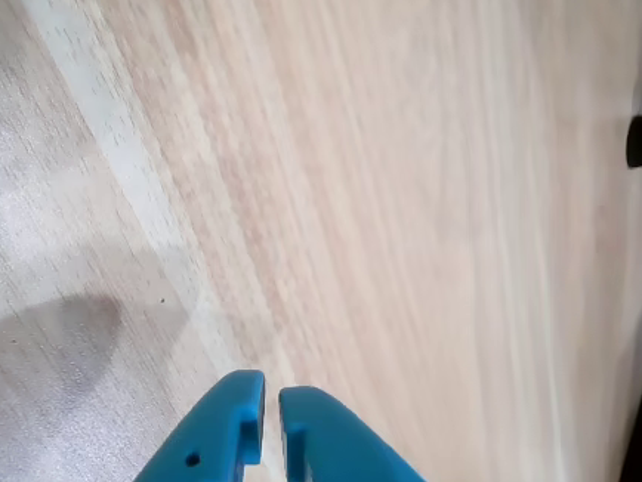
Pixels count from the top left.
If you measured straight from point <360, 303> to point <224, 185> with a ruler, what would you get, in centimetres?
roughly 9.0 cm
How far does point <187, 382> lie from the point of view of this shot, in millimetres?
roughly 156 mm
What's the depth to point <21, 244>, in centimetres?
roughly 11.3 cm
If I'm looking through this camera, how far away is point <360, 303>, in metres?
roughly 0.221 m
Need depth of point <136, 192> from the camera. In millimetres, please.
roughly 135 mm
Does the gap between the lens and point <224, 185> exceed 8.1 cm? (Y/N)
Y
